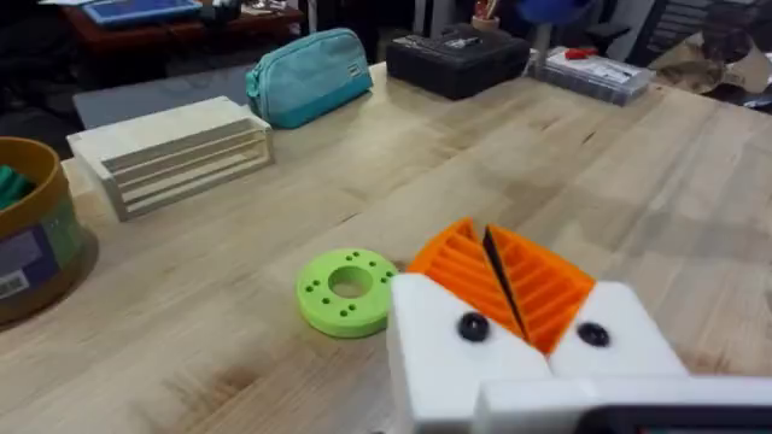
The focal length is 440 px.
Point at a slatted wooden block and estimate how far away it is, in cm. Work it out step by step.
Pixel: (175, 152)
Edge pixels: (94, 180), (257, 116)
Apparent size = √((257 − 94)² + (180 − 116)²) = 175 px
Physical size ≈ 18.5 cm
Distance = focal length × physical size ÷ apparent size = 440 × 18.5 ÷ 175 = 46.5 cm
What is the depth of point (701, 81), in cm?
134.0
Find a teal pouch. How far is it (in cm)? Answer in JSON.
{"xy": [311, 74], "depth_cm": 63.2}
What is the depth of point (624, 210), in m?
0.51
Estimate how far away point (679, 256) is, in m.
0.45
